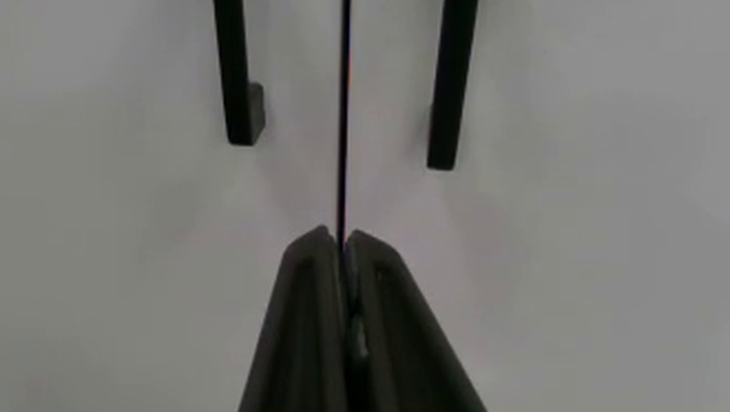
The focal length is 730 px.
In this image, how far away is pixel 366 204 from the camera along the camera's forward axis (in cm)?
32.5

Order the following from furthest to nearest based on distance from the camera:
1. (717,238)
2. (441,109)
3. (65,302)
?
(65,302) → (717,238) → (441,109)

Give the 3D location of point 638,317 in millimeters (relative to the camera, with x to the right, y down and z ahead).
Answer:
(128, 54, 350)

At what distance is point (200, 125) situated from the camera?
0.306m

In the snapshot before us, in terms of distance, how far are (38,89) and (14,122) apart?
2.4 centimetres

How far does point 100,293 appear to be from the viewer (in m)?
0.372

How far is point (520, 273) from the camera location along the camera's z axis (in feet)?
1.120

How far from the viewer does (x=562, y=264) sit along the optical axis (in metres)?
0.336

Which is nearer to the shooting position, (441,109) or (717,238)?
(441,109)

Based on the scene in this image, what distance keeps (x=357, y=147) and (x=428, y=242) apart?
0.192 feet

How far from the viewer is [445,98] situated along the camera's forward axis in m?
0.272

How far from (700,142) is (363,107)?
13.2cm

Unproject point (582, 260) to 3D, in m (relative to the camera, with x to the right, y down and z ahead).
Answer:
(0.097, 0.025, 0.334)

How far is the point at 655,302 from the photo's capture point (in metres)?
0.344

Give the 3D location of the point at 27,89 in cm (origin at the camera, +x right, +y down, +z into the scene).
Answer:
(-14.6, -5.0, 30.3)

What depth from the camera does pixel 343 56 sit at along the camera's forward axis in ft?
0.943

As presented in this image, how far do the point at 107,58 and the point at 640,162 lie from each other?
0.220 m

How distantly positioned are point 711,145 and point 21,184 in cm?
30.2

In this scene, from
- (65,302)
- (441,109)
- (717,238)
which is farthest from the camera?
(65,302)

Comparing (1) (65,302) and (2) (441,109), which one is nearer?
(2) (441,109)

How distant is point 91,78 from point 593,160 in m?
0.210

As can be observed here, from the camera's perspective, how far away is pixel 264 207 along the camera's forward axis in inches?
12.98
